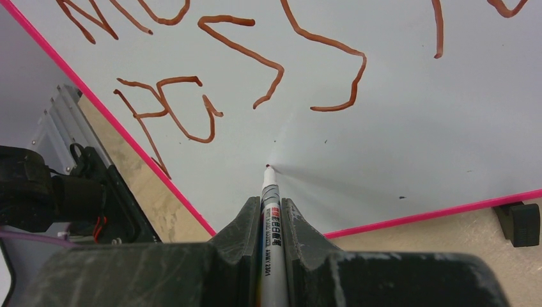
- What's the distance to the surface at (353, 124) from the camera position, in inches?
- Estimated at 6.3 inches.
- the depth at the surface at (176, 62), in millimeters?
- Approximately 153 millimeters.
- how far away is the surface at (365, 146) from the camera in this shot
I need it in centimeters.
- About 16.9 centimeters.
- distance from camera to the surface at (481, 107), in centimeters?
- Estimated at 14.0 centimeters.
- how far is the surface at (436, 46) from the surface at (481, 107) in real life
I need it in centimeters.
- Estimated: 4.3 centimeters.
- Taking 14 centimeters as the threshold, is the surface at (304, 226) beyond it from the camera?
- No
